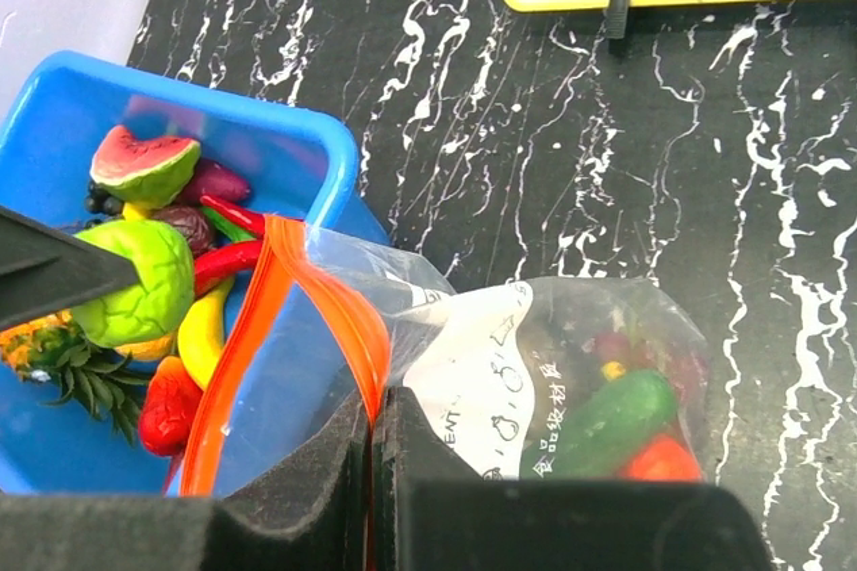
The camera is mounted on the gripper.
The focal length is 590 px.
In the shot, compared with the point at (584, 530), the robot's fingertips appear higher.
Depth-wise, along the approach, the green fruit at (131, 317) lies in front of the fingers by 11.5 centimeters.
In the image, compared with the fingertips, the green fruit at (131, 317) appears higher.
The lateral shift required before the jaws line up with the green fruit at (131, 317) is 13.0 centimeters left.
